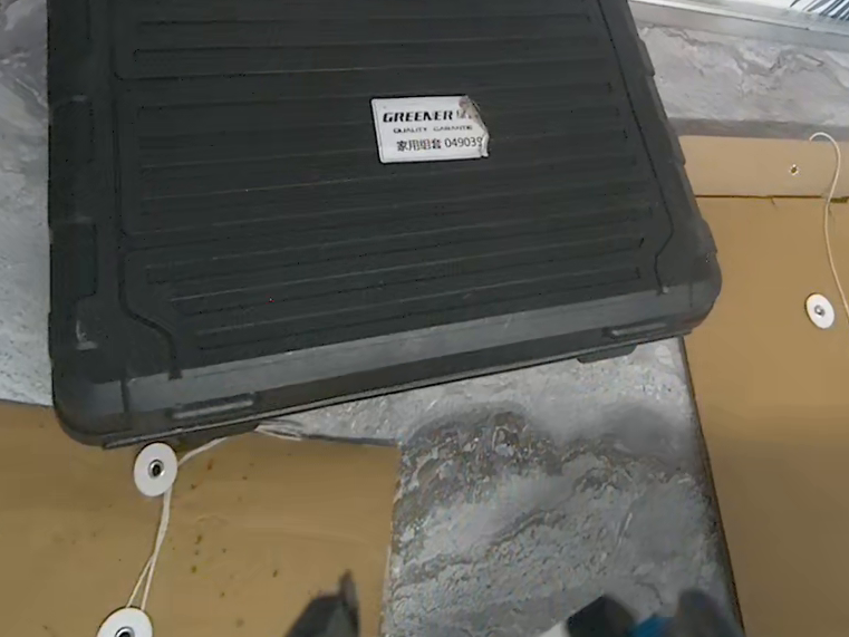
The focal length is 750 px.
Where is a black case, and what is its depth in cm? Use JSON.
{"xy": [277, 271], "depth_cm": 37.6}
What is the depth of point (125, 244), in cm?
36.1
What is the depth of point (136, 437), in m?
0.35
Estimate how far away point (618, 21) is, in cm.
51.0
